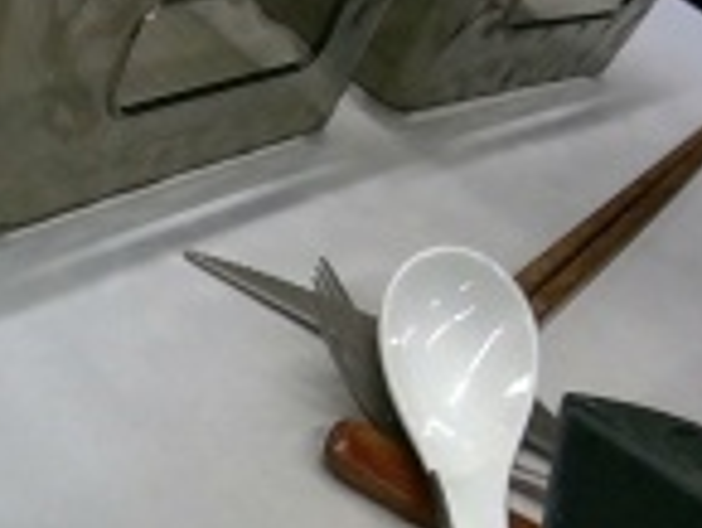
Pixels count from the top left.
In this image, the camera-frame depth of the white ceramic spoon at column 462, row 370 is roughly 26.4 cm.
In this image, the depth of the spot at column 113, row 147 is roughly 26.3 cm.
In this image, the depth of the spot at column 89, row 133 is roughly 25.0 cm.
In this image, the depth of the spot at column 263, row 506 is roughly 22.6 cm.
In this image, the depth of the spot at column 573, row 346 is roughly 32.5 cm.
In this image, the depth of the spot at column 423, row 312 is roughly 26.8 cm.
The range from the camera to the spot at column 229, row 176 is 31.5 cm.
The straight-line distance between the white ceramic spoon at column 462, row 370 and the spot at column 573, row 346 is 7.1 cm.
